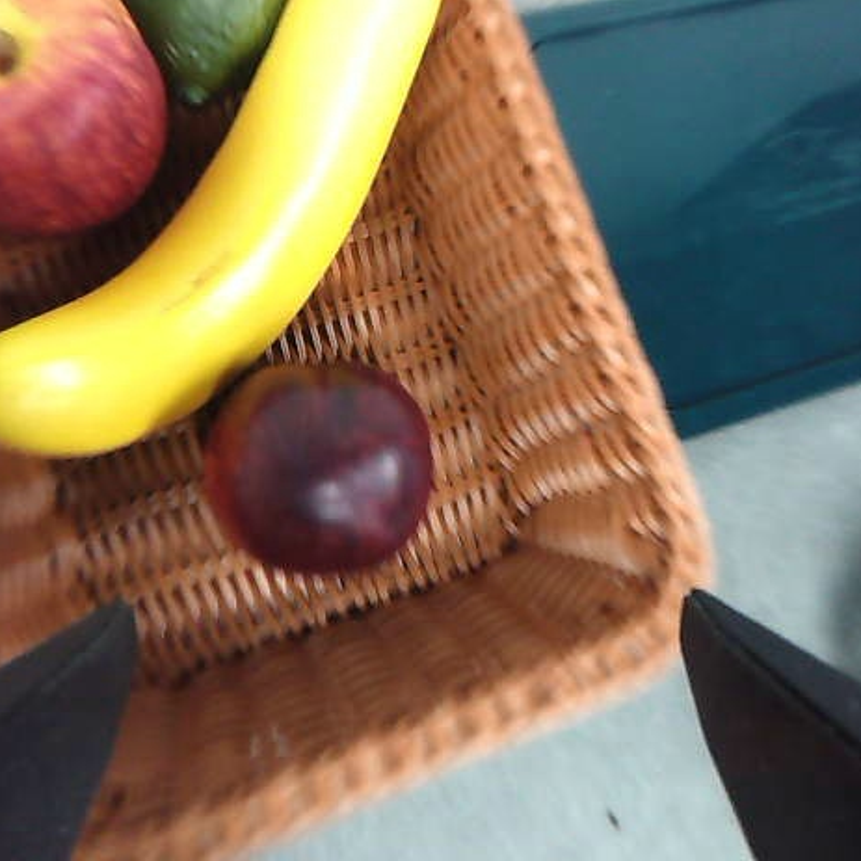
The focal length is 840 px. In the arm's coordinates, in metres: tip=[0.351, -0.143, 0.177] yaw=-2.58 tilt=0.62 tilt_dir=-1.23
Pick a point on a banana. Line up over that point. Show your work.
Banana: pixel (205, 246)
Spot straight below the gripper: (347, 623)
Error right in the image ≈ -0.043 m
Error up in the image ≈ 0.098 m
Image right, in the arm's axes = (cos(yaw), sin(yaw)) = (cos(-2.58), sin(-2.58)) = (-0.846, -0.533)
Image up, in the arm's axes = (-sin(yaw), cos(yaw)) = (0.533, -0.846)
Move = error right * image right + error up * image up = -0.043 * (-0.846, -0.533) + 0.098 * (0.533, -0.846) = (0.089, -0.060) m
New position = tip + move = (0.351, -0.143) + (0.089, -0.060) = (0.440, -0.203) m
Length of the move = sqrt(0.089^2 + (-0.060)^2) = 0.107 m
Lined up before the move (within 0.02 m)? 0.107 >= 0.02, so no
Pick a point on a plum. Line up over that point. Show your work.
Plum: pixel (318, 465)
Spot straight below the gripper: (347, 623)
Error right in the image ≈ -0.012 m
Error up in the image ≈ 0.036 m
Image right, in the arm's axes = (cos(yaw), sin(yaw)) = (cos(-2.58), sin(-2.58)) = (-0.846, -0.533)
Image up, in the arm's axes = (-sin(yaw), cos(yaw)) = (0.533, -0.846)
Move = error right * image right + error up * image up = -0.012 * (-0.846, -0.533) + 0.036 * (0.533, -0.846) = (0.029, -0.024) m
New position = tip + move = (0.351, -0.143) + (0.029, -0.024) = (0.380, -0.167) m
Length of the move = sqrt(0.029^2 + (-0.024)^2) = 0.038 m
Lined up before the move (within 0.02 m)? 0.038 >= 0.02, so no
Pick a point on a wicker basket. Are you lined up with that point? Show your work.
Wicker basket: pixel (582, 359)
Spot straight below the gripper: (347, 623)
Error right in the image ≈ 0.061 m
Error up in the image ≈ 0.071 m
Image right, in the arm's axes = (cos(yaw), sin(yaw)) = (cos(-2.58), sin(-2.58)) = (-0.846, -0.533)
Image up, in the arm's axes = (-sin(yaw), cos(yaw)) = (0.533, -0.846)
Move = error right * image right + error up * image up = 0.061 * (-0.846, -0.533) + 0.071 * (0.533, -0.846) = (-0.014, -0.093) m
New position = tip + move = (0.351, -0.143) + (-0.014, -0.093) = (0.337, -0.236) m
Length of the move = sqrt((-0.014)^2 + (-0.093)^2) = 0.094 m
Lined up (within 0.02 m)? 0.094 >= 0.02, so no
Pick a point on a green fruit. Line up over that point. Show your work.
Green fruit: pixel (205, 15)
Spot straight below the gripper: (347, 623)
Error right in the image ≈ -0.046 m
Error up in the image ≈ 0.164 m
Image right, in the arm's axes = (cos(yaw), sin(yaw)) = (cos(-2.58), sin(-2.58)) = (-0.846, -0.533)
Image up, in the arm's axes = (-sin(yaw), cos(yaw)) = (0.533, -0.846)
Move = error right * image right + error up * image up = -0.046 * (-0.846, -0.533) + 0.164 * (0.533, -0.846) = (0.126, -0.114) m
New position = tip + move = (0.351, -0.143) + (0.126, -0.114) = (0.477, -0.257) m
Length of the move = sqrt(0.126^2 + (-0.114)^2) = 0.170 m
Lined up before the move (within 0.02 m)? 0.170 >= 0.02, so no
